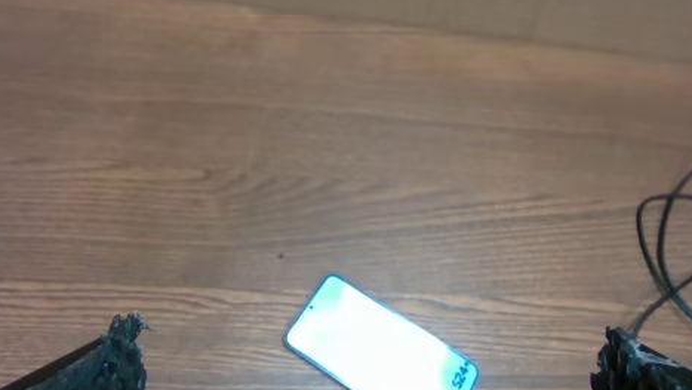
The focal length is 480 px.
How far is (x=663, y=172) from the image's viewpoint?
56.5 centimetres

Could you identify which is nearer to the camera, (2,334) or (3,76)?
(2,334)

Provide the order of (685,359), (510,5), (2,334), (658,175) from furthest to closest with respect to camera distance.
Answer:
(510,5) → (658,175) → (685,359) → (2,334)

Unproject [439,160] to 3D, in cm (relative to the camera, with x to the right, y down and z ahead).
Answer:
(10.5, -3.8, 53.2)

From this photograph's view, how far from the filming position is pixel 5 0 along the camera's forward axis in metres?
0.573

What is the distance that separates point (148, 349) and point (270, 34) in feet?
1.266

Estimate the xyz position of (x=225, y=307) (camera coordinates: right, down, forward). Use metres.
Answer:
(-0.103, 0.097, 0.423)

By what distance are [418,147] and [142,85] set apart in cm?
31.0

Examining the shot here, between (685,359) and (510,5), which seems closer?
(685,359)

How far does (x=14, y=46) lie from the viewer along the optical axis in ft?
1.773

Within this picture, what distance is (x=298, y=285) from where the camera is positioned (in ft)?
1.444

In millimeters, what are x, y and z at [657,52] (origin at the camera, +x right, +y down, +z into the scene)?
(457, -209, 672)

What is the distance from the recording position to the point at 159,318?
0.412 meters

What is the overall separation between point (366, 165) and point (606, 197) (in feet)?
0.917

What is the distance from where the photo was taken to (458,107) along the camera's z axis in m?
0.578

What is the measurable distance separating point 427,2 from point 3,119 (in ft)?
1.613

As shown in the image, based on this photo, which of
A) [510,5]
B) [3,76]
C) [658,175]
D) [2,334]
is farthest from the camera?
[510,5]

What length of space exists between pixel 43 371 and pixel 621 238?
0.555 m

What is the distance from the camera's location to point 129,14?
0.588 metres

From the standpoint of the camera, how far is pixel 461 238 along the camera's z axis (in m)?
0.485

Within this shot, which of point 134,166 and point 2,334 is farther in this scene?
point 134,166

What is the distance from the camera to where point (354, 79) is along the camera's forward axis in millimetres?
579

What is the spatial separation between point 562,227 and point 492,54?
0.860ft
